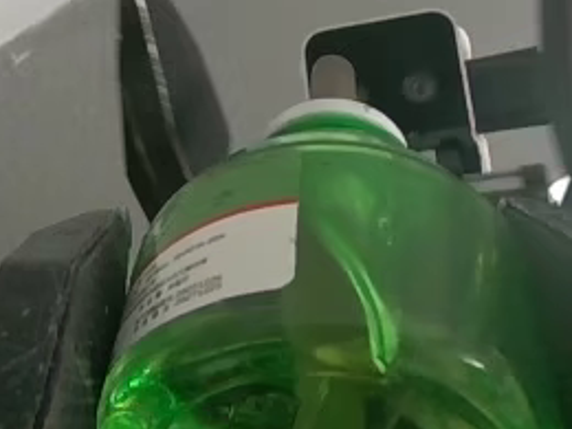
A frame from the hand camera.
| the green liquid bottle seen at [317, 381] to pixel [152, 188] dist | 0.073 meters. |
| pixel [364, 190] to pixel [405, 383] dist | 0.020 meters. |
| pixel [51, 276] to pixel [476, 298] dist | 0.038 meters. |
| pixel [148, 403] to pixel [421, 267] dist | 0.027 meters. |
